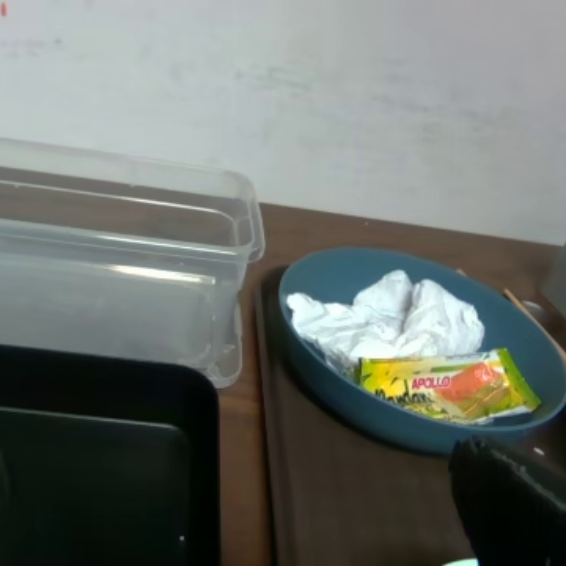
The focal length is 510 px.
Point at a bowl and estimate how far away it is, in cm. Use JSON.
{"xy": [332, 274], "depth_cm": 43.4}
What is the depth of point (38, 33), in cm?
52.7
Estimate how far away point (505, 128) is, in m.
0.58
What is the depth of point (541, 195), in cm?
62.9
